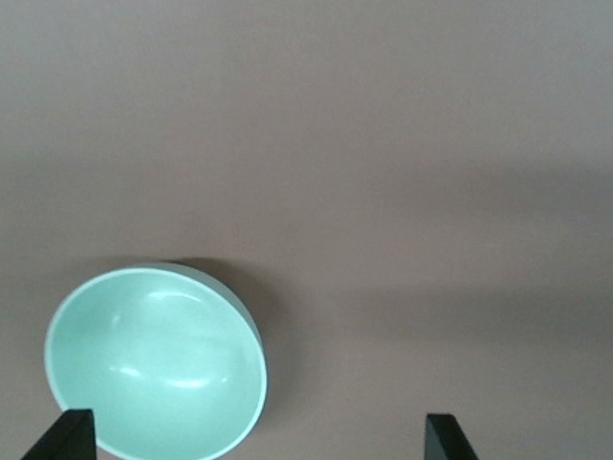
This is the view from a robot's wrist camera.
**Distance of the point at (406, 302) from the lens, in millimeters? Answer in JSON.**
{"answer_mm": 371}

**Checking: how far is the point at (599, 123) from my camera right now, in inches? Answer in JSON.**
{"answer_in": 13.0}

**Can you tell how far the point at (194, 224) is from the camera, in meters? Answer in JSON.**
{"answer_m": 0.365}

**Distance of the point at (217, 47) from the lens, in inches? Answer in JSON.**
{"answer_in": 13.0}

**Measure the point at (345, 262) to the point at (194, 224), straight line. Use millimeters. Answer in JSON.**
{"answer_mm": 101}

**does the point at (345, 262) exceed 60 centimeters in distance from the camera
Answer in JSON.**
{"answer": false}

